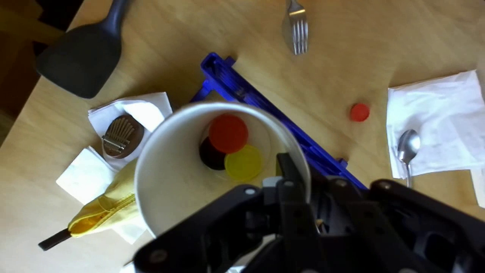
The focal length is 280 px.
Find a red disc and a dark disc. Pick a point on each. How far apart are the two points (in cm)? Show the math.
Red disc: pixel (359, 112), depth ≈ 47.6 cm
Dark disc: pixel (210, 155), depth ≈ 22.7 cm
Difference across the image ≈ 23.3 cm
Depth difference = 47.6 − 22.7 = 24.9 cm
Straight-line distance = √(difference across the image² + depth difference²) = √(23.3² + 24.9²) = 34.1 cm
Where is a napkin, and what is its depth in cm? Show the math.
Pixel: (447, 121)
Edge pixels: (432, 80), (439, 171)
Size in the image = √((439 − 432)² + (171 − 80)²) = 91 px
True size ≈ 16.2 cm
Distance from the camera = focal length × true size / size in the image = 280 × 16.2 / 91 = 49.8 cm
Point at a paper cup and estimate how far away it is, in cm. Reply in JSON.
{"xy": [163, 182], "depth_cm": 17.8}
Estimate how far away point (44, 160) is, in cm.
45.9
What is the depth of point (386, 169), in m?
0.497
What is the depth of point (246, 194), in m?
0.119
